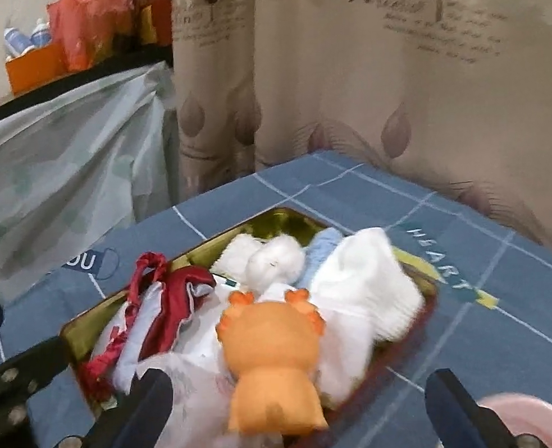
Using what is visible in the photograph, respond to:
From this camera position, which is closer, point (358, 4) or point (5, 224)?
point (358, 4)

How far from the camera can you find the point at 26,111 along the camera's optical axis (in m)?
0.533

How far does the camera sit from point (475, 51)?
1.078 feet

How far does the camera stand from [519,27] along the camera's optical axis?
0.894ft

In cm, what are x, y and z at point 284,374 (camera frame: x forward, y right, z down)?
(15.3, 0.3, 7.1)

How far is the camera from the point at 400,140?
1.542 ft

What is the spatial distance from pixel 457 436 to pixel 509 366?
21.4 cm

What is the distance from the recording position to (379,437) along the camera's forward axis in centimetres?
18.3

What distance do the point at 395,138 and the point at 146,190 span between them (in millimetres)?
531

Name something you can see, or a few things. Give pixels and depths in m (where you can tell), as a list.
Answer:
- orange soft toy (273, 362): 0.157 m
- red scrunchie (102, 363): 0.193 m
- dark red tin box (346, 418)
- white fluffy ball (276, 258): 0.241 m

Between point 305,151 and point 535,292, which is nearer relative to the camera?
point 535,292

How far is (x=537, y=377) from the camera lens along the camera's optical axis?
0.201 m

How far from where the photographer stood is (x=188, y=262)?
274mm

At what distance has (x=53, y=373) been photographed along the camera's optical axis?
12.6 centimetres

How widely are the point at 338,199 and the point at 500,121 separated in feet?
0.769

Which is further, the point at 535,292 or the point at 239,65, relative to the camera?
the point at 239,65

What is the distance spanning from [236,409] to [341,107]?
0.490 m

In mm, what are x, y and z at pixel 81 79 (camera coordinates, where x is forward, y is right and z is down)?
(611, -414, -324)
